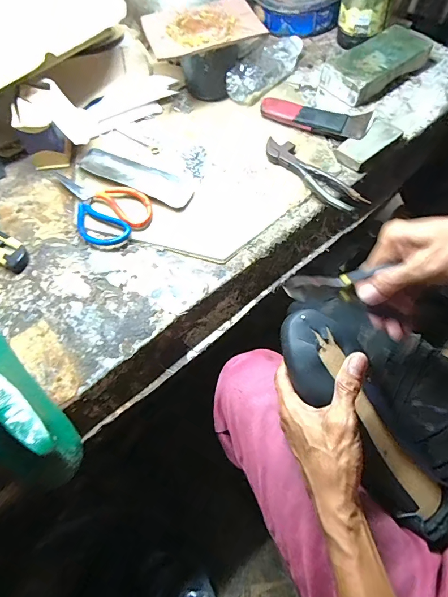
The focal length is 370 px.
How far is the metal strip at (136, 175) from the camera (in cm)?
57.6
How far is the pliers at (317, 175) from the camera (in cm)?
54.9
